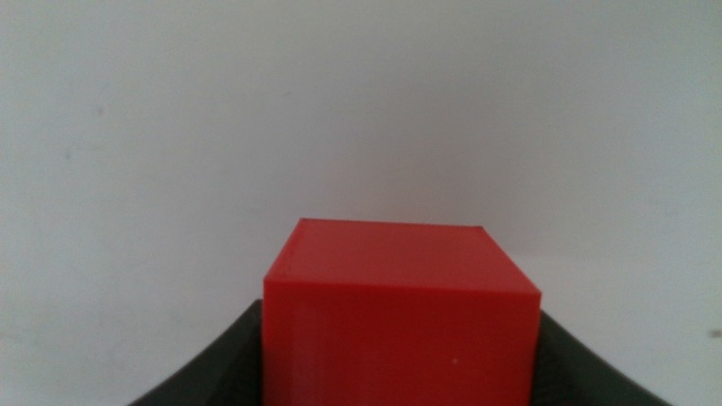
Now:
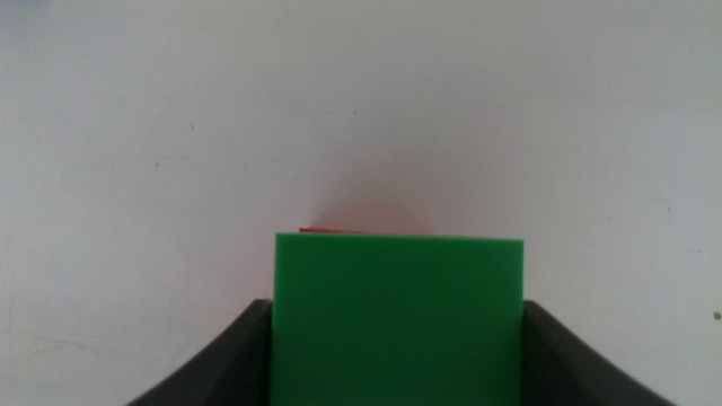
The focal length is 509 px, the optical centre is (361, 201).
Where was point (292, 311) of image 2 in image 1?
moved
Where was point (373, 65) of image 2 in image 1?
[314, 33]
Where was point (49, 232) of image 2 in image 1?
out of view
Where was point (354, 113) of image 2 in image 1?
[288, 97]
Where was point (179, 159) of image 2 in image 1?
[90, 151]
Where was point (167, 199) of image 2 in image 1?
[84, 193]
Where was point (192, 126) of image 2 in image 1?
[98, 113]
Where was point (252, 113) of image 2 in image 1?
[164, 98]
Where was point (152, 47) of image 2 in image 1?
[44, 16]
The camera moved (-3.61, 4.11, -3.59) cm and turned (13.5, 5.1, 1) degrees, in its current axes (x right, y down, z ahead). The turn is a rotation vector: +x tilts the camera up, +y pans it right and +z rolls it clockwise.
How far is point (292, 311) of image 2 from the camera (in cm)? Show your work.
Match in image 1: it moved, so can't triangulate
Depth by eye ≈ 10.8 cm
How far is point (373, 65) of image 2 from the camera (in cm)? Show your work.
Match in image 1: (314, 33)
Lens distortion: small
Corrected for the turn = (314, 33) rotated by (-13.5, -5.1, -1) degrees = (269, 159)
Shift in x = 269 − 373 = -104 px
Pixels from centre = 269 − 361 = -92 px
Depth = (focal length × move right − pixels from centre × move ahead) ÷ shift = (509 × (-3.61) − (-92) × (-3.59)) ÷ (-104) = (-1837.49 − 330.28) ÷ (-104) = -2167.77 ÷ (-104) = 20.8 cm
